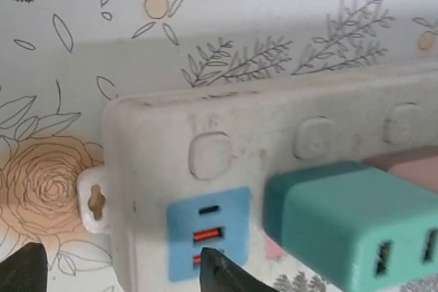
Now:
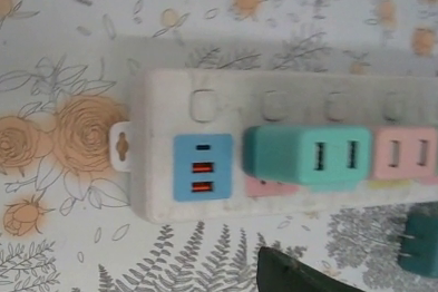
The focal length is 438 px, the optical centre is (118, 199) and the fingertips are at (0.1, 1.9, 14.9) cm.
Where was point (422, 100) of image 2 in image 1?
out of view
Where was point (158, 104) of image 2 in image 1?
[143, 166]
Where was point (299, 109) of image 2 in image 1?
[346, 138]
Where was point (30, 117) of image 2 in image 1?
out of view
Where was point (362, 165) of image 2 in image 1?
out of view
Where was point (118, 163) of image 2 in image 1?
[93, 224]
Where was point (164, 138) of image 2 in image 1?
[153, 209]
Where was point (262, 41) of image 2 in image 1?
[295, 22]
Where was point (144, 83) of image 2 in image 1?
[121, 130]
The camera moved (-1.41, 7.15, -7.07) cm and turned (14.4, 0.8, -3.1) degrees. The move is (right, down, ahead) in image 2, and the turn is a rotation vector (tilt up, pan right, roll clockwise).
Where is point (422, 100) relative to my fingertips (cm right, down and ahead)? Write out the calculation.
Same point in image 1: out of view, so can't triangulate
Depth by eye ≈ 26.1 cm
Right of the camera ≈ 18.4 cm
Down from the camera ≈ -5.9 cm
Offset = (right, down, depth) − fingertips = (18.4, -5.9, 26.1) − (0.1, 1.9, 14.9) = (18.3, -7.8, 11.2) cm
Between the fingers? no
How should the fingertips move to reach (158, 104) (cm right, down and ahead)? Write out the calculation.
Same point in image 1: (143, 166)
Lens distortion: small
Without the rotation = (143, 166) rotated by (-14.4, -0.8, 3.1) degrees = (136, 278)
Disparity in y = 278 − 104 = 174 px
Pixels from centre = 278 − 199 = 79 px
Depth = (focal length × move down − pixels from centre × move ahead) / disparity = (438 × 7.15 − 79 × (-7.07)) / 174 = (3131.7 − (-558.53)) / 174 = 3690.23 / 174 = 21.2 cm
Right of the camera = (x − centre x) × depth / focal length = (158 − 118) × 21.2 / 438 = 1.9 cm
Down from the camera = (y − centre y) × depth / focal length = (104 − 199) × 21.2 / 438 = -4.6 cm
Offset = (right, down, depth) − fingertips = (1.9, -4.6, 21.2) − (0.1, 1.9, 14.9) = (1.8, -6.5, 6.3) cm
Between the fingers? no
